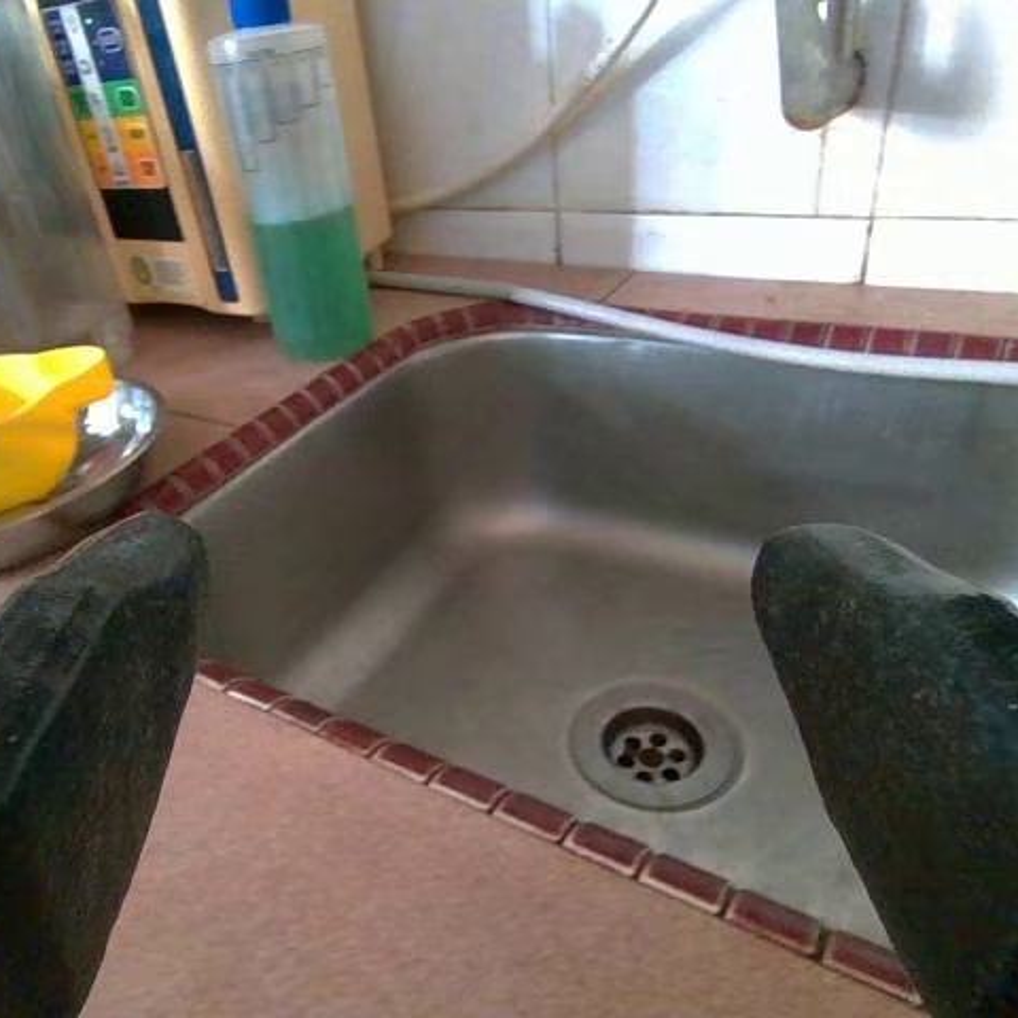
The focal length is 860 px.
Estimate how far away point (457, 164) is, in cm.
59.2
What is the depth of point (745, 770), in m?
0.416
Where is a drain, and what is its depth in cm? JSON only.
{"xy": [654, 747], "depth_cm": 43.9}
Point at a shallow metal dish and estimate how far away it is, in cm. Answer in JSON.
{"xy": [121, 425], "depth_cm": 39.1}
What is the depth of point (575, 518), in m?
0.559
